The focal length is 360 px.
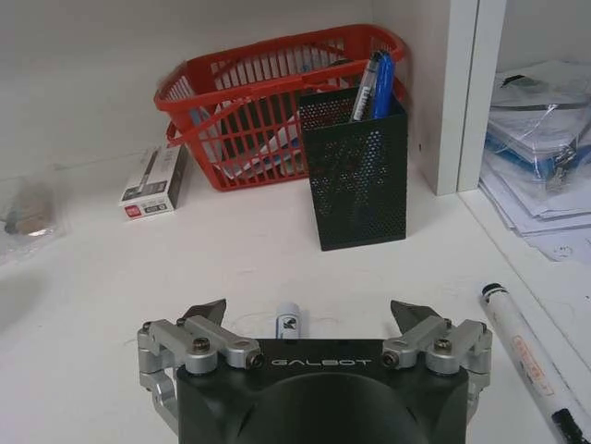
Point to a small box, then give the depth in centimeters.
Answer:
(152, 180), 42.1 centimeters

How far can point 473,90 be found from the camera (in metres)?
0.279

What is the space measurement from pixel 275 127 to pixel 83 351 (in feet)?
0.833

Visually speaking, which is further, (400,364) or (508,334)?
(508,334)

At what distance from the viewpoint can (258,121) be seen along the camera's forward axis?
0.357 metres

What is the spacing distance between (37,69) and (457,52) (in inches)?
20.09

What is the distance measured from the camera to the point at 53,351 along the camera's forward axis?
0.278 m

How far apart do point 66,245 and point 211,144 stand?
19.4cm

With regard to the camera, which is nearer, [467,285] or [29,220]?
[467,285]

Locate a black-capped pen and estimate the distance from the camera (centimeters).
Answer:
(522,361), 20.0 centimeters

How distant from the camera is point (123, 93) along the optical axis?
0.498 metres

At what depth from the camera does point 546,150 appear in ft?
0.983

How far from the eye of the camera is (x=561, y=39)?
0.484 meters

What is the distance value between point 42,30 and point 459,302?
0.555 m

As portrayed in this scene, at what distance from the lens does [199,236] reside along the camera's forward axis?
1.180 feet

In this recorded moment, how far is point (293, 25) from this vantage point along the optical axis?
0.457m

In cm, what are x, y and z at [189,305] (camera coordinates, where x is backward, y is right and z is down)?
(-29.0, -8.2, 6.5)

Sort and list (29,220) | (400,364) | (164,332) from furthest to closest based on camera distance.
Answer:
(29,220), (164,332), (400,364)

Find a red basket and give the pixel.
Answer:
[268,102]

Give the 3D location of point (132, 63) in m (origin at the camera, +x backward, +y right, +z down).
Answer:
(-0.474, -0.210, -0.213)

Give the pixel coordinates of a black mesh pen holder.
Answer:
(360, 171)
